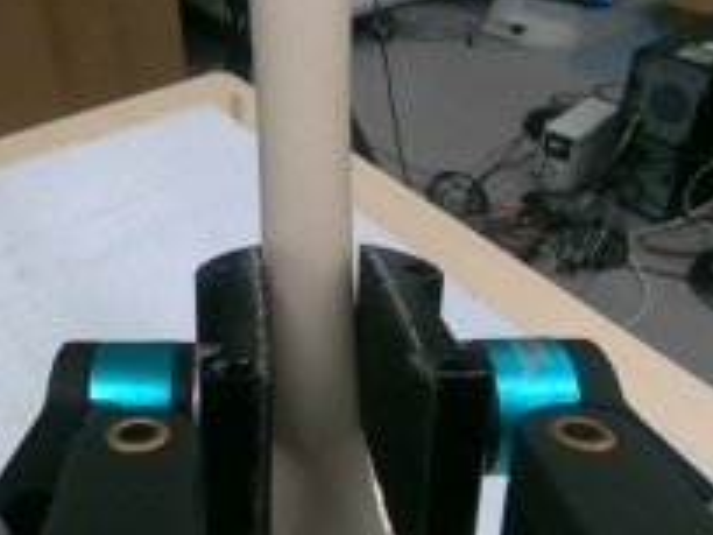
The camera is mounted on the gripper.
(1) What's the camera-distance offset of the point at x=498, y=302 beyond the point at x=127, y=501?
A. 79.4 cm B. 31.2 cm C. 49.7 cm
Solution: C
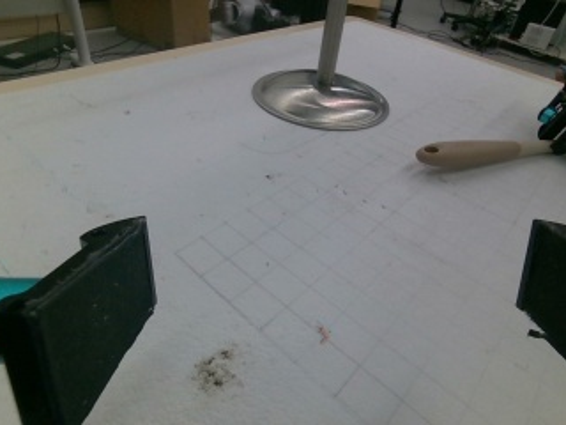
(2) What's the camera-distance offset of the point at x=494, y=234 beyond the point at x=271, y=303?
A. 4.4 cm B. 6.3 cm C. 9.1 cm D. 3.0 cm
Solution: B
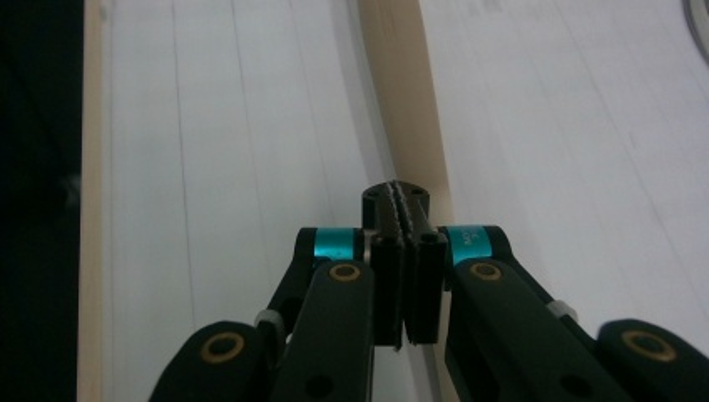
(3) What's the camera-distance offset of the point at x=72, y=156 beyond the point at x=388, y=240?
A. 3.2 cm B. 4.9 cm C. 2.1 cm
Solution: B
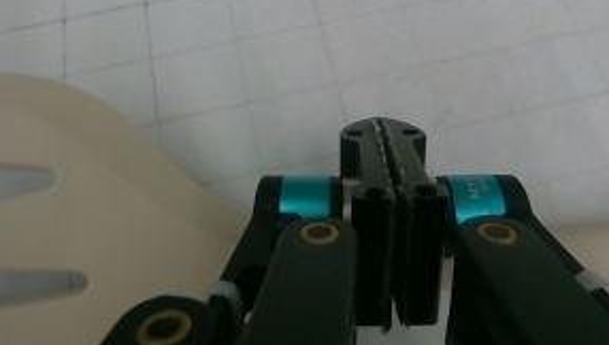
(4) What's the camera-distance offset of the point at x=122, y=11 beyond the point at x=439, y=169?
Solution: 2.1 cm
